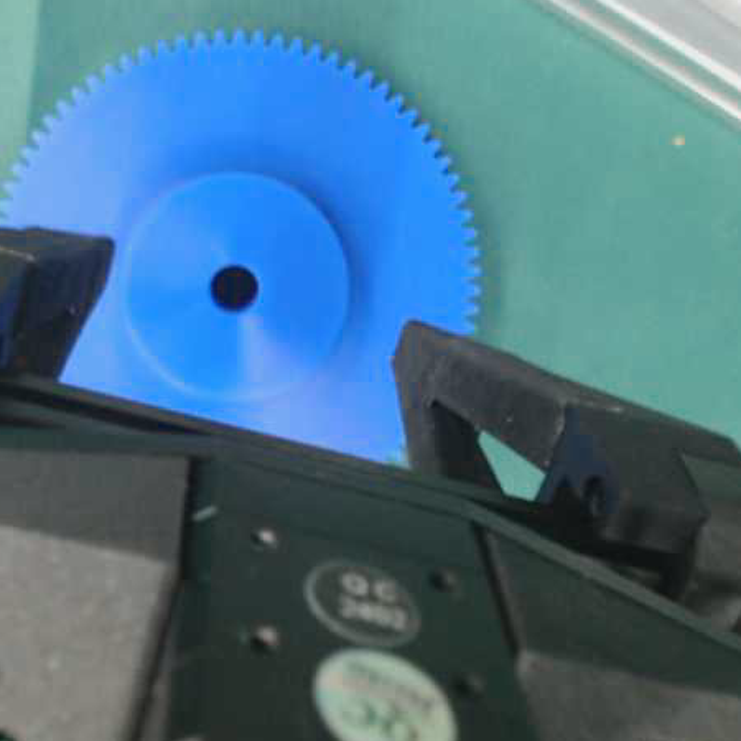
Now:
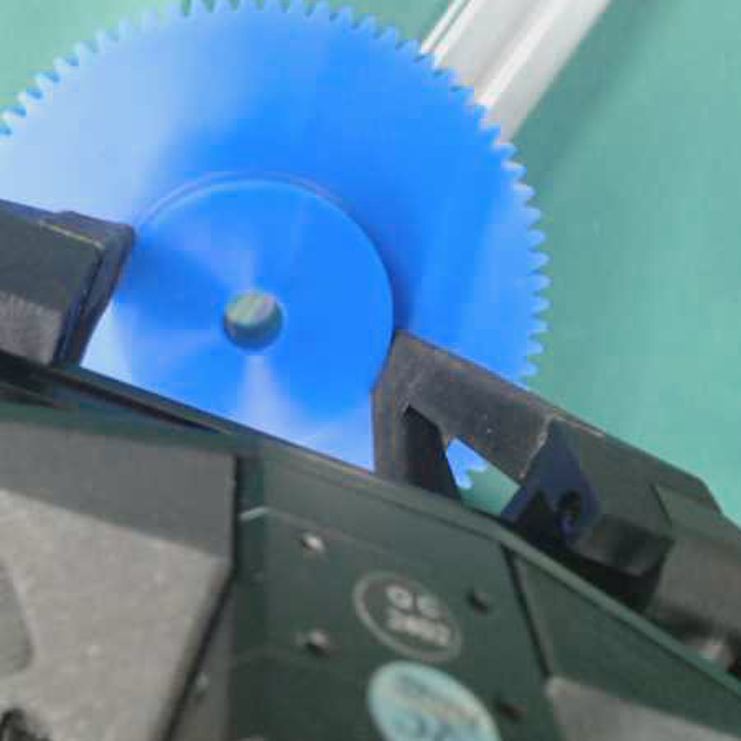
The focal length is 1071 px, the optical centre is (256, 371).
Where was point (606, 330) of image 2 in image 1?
out of view
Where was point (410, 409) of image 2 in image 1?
moved
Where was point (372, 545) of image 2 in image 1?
moved
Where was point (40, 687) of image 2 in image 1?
moved
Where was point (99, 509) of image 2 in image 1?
moved
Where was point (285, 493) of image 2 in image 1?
moved
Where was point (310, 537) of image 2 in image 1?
moved
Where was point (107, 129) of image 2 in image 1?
out of view
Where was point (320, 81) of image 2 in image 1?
out of view
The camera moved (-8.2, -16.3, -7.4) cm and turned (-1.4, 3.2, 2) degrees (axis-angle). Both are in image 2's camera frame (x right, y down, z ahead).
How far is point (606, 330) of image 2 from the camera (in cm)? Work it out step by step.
In image 1: out of view, so can't triangulate
Depth by eye ≈ 28.7 cm
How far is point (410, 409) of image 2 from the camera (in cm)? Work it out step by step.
In image 1: it moved, so can't triangulate
Depth by eye ≈ 17.4 cm
